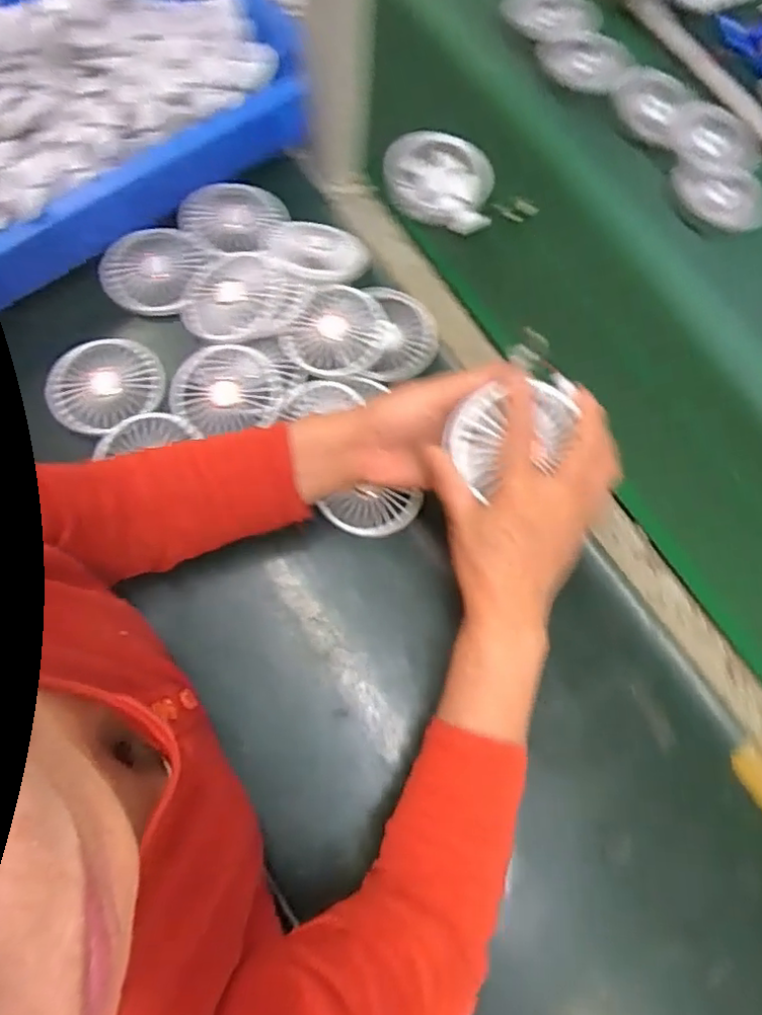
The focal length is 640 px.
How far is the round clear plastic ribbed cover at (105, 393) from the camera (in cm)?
53.7
